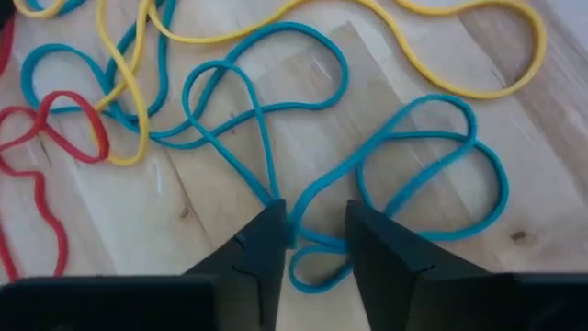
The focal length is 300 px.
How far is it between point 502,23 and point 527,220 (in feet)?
0.214

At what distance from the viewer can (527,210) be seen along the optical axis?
0.096 metres

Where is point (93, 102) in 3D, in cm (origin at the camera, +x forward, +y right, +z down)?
(12.9, -8.6, -2.7)

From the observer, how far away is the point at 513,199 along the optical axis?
0.097 meters

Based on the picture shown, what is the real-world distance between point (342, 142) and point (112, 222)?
101mm

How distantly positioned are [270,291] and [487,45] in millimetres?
103

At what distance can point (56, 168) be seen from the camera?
0.132 metres

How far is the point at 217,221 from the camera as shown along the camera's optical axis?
0.385ft

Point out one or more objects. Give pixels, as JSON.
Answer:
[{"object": "teal rubber band", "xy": [298, 215]}]

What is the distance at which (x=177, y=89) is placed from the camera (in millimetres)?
121

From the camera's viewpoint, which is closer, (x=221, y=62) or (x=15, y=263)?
(x=221, y=62)

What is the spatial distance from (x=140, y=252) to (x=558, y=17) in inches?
6.80

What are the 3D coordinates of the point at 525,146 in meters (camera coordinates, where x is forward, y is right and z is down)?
(0.097, 0.076, -0.006)

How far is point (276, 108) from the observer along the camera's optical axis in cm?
11.2

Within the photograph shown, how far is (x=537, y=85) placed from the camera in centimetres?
9.6

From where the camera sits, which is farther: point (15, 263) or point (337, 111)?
point (15, 263)

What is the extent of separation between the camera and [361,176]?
0.349 feet

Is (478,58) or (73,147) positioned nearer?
(478,58)
